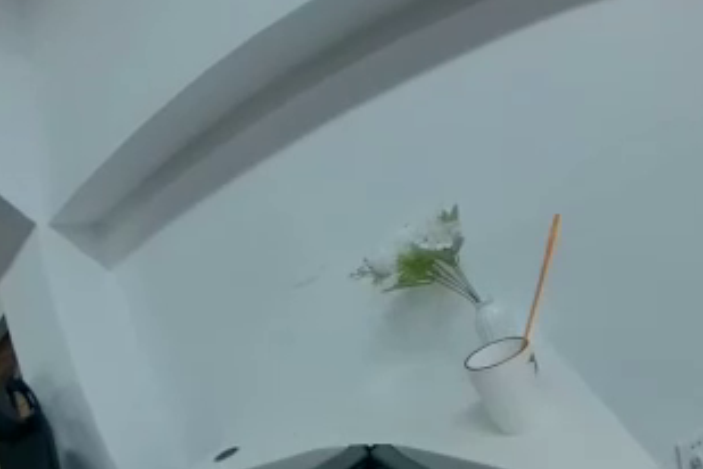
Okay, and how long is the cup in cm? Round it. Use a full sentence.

The true length of the cup, not its pixel size, is 10 cm.

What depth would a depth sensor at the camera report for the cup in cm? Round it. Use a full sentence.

The cup is at a depth of 34 cm.

